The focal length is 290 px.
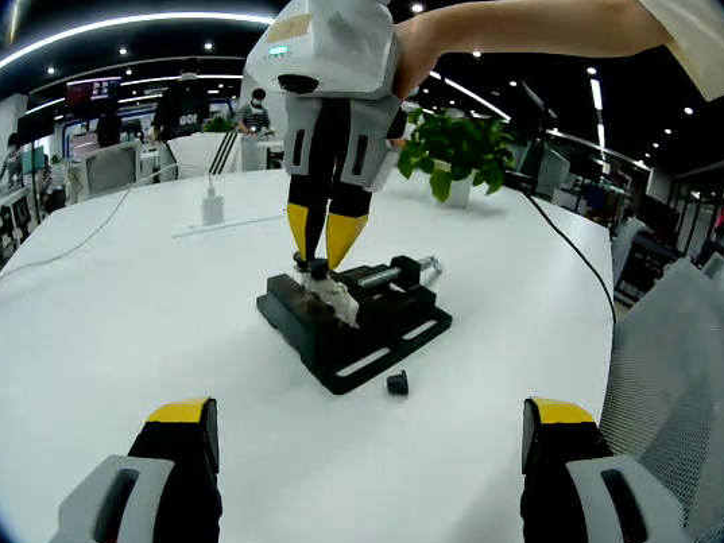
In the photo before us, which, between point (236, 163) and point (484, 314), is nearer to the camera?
point (484, 314)

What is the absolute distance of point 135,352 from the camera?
0.19m

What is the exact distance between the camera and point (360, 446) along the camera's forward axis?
0.16 m

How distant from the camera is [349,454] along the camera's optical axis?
0.490 ft

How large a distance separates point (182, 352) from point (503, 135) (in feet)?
2.92

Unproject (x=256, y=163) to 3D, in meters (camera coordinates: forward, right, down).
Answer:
(1.183, -0.480, -0.497)

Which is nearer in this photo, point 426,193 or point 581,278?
point 581,278

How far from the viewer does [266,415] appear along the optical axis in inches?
6.55

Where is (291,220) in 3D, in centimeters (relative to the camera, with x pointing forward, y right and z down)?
(20.9, -5.3, -3.9)

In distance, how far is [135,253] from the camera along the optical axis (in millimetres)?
348

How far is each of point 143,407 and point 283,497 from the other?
120 millimetres

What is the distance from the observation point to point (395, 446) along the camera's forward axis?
0.16 metres

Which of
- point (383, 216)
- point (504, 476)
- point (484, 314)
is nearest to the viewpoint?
point (504, 476)

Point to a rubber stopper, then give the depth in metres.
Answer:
[318, 270], 0.221 metres

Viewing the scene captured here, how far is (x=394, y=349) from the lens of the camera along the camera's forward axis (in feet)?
0.78

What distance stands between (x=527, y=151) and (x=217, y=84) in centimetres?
542.4

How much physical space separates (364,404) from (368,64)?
0.699ft

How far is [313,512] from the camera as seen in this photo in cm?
11.1
